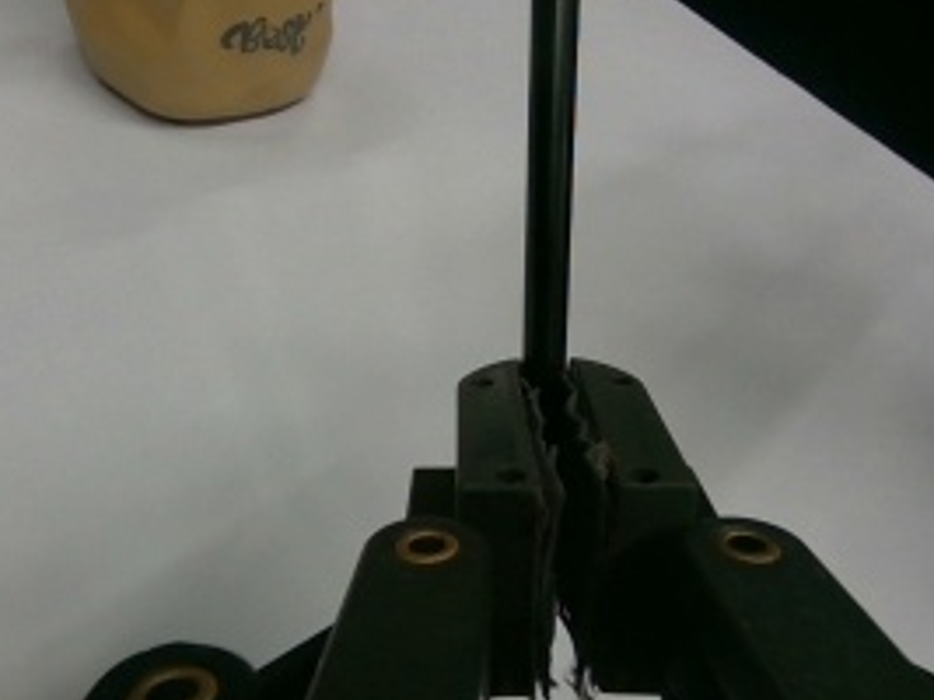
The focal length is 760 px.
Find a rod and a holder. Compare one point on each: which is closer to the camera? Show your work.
Rod: pixel (550, 176), depth ≈ 10.0 cm
Holder: pixel (197, 43), depth ≈ 22.3 cm
Compare the depths: 10.0 < 22.3
Closer: rod
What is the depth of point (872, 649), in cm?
5.9
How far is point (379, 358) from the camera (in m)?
0.213
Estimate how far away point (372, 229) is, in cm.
24.8
